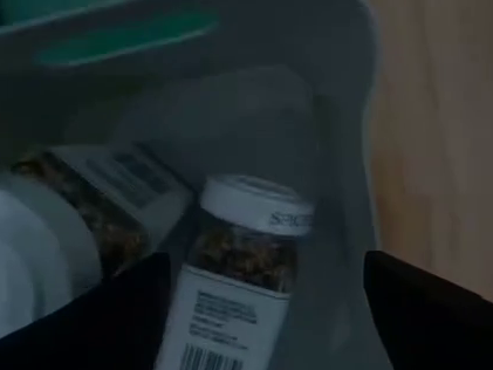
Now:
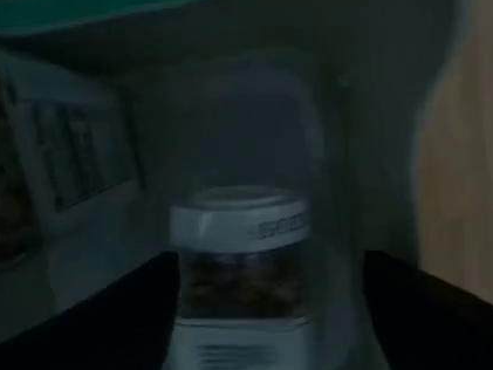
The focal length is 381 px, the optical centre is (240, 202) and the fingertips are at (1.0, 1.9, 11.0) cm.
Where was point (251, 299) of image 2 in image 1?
[249, 269]
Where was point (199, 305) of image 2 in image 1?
[207, 262]
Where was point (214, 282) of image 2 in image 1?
[223, 246]
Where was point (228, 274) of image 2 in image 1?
[236, 243]
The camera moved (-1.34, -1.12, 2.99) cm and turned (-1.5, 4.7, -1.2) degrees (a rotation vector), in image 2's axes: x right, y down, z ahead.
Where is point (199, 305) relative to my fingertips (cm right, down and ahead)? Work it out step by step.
Match in image 1: (207, 262)
Lens distortion: small
Without the rotation = (207, 262) rotated by (1.5, -4.7, 1.2) degrees = (174, 251)
Disparity in y = 251 - 305 = -54 px
Pixels from centre = 251 - 202 = 49 px
Depth = (focal length * move down - pixels from centre * move ahead) / disparity = (381 * (-1.12) - 49 * 2.99) / (-54) = (-426.72 - 146.51) / (-54) = -573.23 / (-54) = 10.6 cm
Right of the camera = (x - centre x) * depth / focal length = (199 - 240) * 10.6 / 381 = -1.1 cm
Down from the camera = (y - centre y) * depth / focal length = (305 - 202) * 10.6 / 381 = 2.9 cm
Offset = (right, down, depth) - fingertips = (-1.1, 2.9, 10.6) - (1.0, 1.9, 11.0) = (-2.1, 1.0, -0.4) cm
Would closing now pinch that exact spot? maybe
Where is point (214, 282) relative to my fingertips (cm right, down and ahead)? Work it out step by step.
Match in image 1: (223, 246)
Lens distortion: small
Without the rotation = (223, 246) rotated by (1.5, -4.7, 1.2) degrees = (191, 235)
Disparity in y = 235 - 282 = -47 px
Pixels from centre = 235 - 202 = 33 px
Depth = (focal length * move down - pixels from centre * move ahead) / disparity = (381 * (-1.12) - 33 * 2.99) / (-47) = (-426.72 - 98.67) / (-47) = -525.39 / (-47) = 11.2 cm
Right of the camera = (x - centre x) * depth / focal length = (214 - 240) * 11.2 / 381 = -0.8 cm
Down from the camera = (y - centre y) * depth / focal length = (282 - 202) * 11.2 / 381 = 2.4 cm
Offset = (right, down, depth) - fingertips = (-0.8, 2.4, 11.2) - (1.0, 1.9, 11.0) = (-1.8, 0.5, 0.2) cm
Would closing now pinch that exact spot? yes
